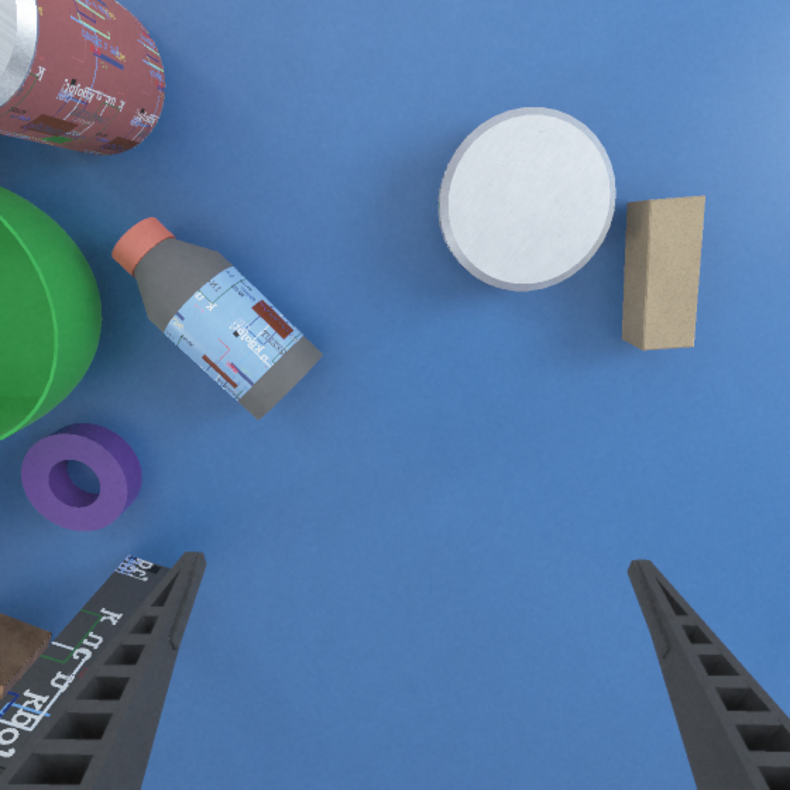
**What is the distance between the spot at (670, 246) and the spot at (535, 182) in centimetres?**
7.5

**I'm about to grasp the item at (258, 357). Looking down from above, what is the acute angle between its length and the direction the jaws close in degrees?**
45

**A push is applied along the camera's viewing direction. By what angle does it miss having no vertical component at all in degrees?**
73

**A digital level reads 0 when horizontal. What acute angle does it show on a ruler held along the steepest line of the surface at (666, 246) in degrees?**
0

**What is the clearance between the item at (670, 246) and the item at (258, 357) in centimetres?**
16.9

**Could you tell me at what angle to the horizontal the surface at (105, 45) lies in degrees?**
90

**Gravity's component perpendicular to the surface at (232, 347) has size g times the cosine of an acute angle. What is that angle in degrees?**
6

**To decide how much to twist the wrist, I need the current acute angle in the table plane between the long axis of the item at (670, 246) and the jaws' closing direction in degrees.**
85

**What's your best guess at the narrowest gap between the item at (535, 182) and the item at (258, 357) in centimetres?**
8.8

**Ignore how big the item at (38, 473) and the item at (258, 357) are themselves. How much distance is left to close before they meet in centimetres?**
8.6

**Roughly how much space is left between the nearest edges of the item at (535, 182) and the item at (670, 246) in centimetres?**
1.6

